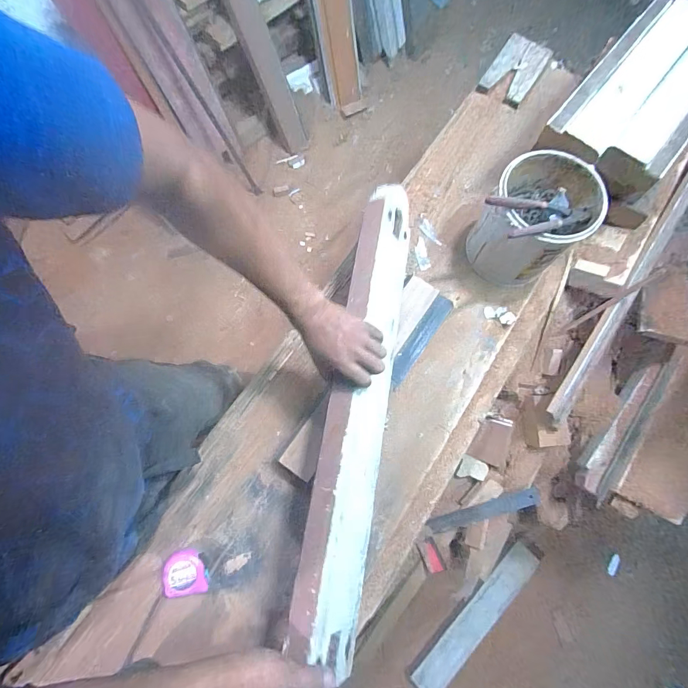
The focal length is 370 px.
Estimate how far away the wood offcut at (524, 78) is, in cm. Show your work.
Edges: (544, 46), (506, 103)
Physical span ≈ 17.2 cm
Apparent span = √((544 - 506)² + (103 - 46)²) = 69 px
Distance from the camera = focal length · physical span / apparent span = 370 · 17.2 / 69 = 92.2 cm
